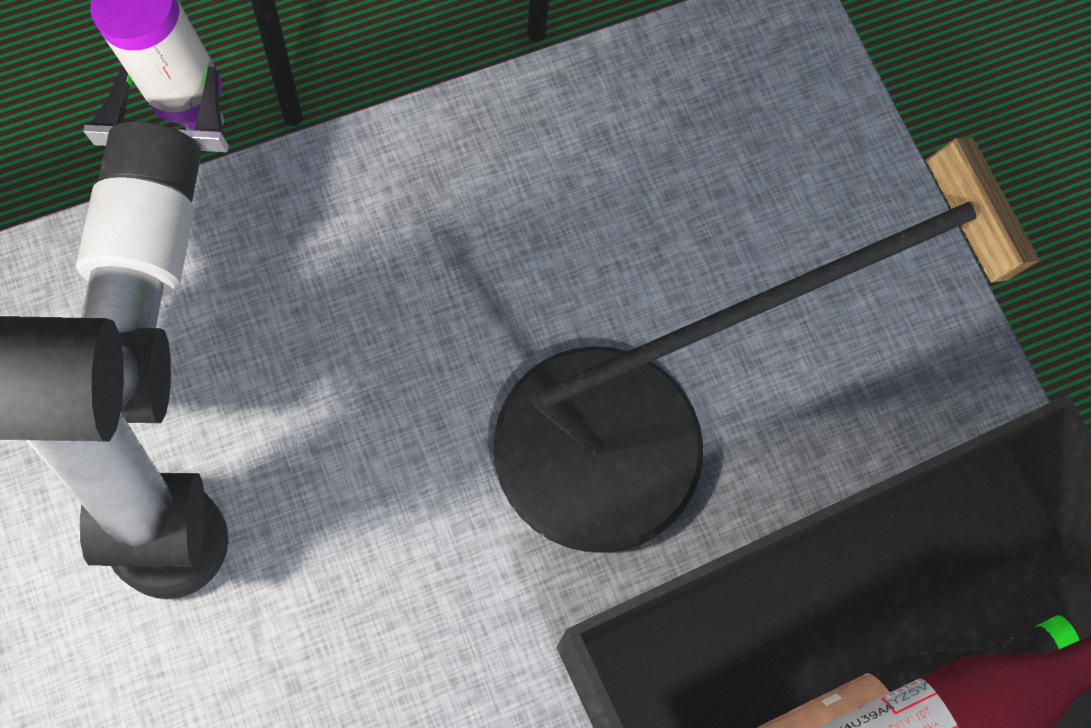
Q1. What's the front-to-back distance from the bottle at pixel 158,54 to the surface at 391,2, relative to the camera, in inches? Digits only.
A1. 44.3

Q2. What's the spatial distance between the bottle at pixel 158,54 and the surface at 559,189, in inches? Digits only.
A2. 13.8

Q3. Work out how far the surface at 120,197 is from the camera's viewpoint. Measure in inches. Digits only.
A3. 38.1

Q4. how far away is the surface at 559,189 from the camera in this shot
Measure in inches. Digits only.
A4. 46.4

